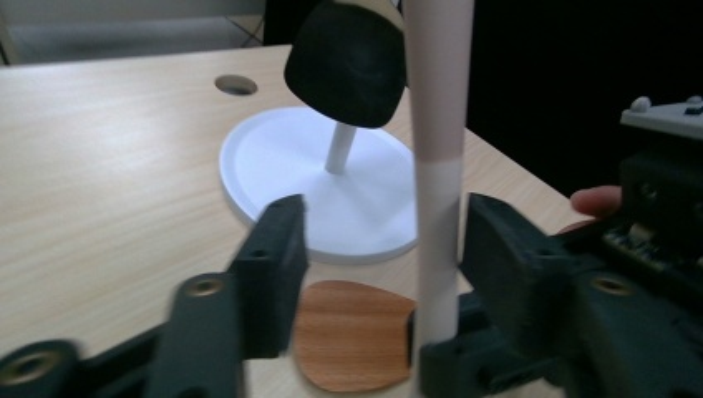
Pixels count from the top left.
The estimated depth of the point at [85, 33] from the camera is 128 centimetres.
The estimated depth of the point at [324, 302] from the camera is 25 centimetres.
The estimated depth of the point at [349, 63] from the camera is 23 centimetres.
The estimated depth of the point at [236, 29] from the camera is 192 centimetres.
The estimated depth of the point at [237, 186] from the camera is 30 centimetres.
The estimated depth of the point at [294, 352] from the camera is 22 centimetres.
